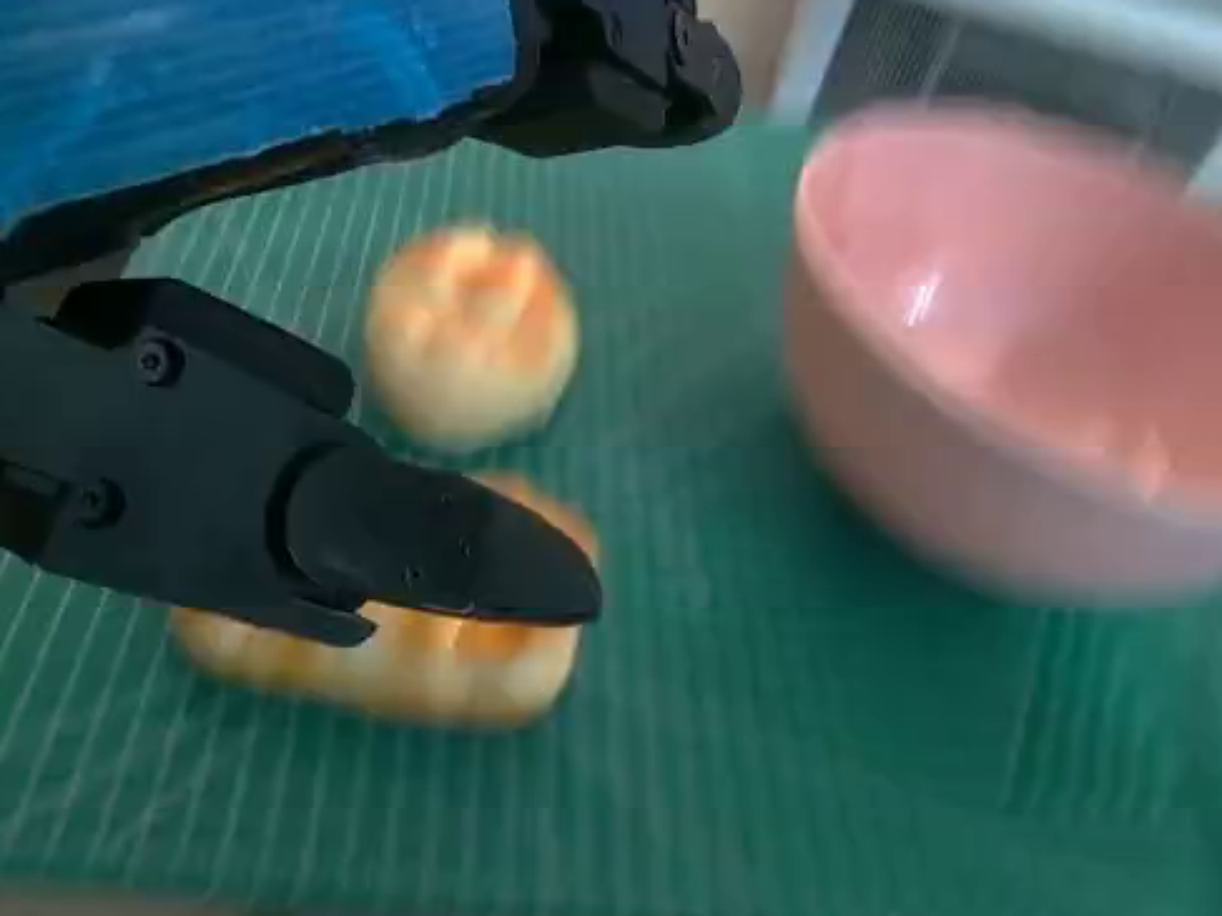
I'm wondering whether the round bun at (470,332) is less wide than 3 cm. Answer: no
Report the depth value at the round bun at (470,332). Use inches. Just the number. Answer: 12.3
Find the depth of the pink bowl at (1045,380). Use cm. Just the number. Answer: 39.8
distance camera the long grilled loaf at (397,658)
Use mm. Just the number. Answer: 241
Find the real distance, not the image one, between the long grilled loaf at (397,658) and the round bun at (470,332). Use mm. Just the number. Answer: 110
